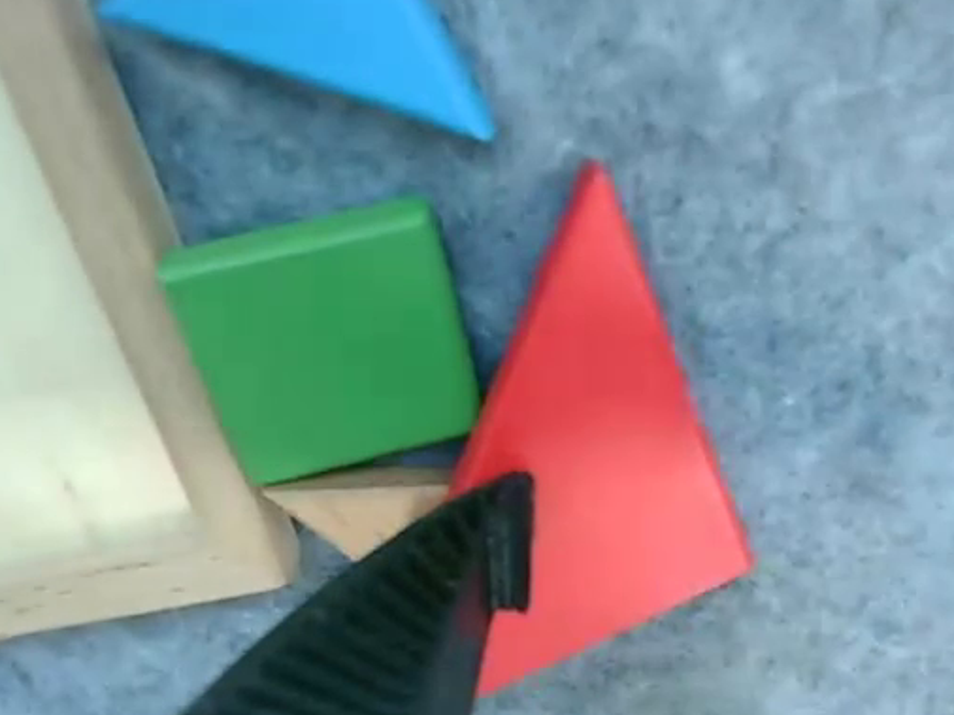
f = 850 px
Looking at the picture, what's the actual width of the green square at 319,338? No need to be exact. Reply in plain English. It's about 36 mm across.
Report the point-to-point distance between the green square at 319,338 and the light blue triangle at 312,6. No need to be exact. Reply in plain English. I get 41 mm.
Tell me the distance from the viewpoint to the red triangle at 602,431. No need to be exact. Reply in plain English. About 120 mm from the camera.
